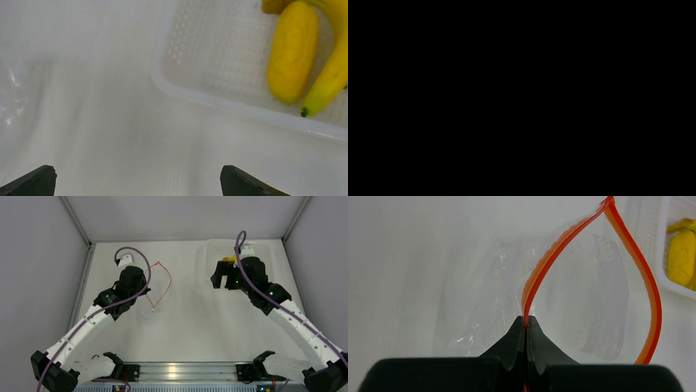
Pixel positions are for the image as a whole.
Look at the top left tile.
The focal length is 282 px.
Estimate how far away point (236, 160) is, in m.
0.367
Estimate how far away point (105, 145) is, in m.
0.420
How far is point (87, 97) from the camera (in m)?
0.442
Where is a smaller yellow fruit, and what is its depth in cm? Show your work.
Pixel: (293, 51)
Edges: (282, 101), (304, 1)
Size in the image = √((304 - 282)² + (101 - 1)²) = 102 px
True size ≈ 12.0 cm
Depth = focal length · true size / size in the image = 282 · 12.0 / 102 = 33.2 cm
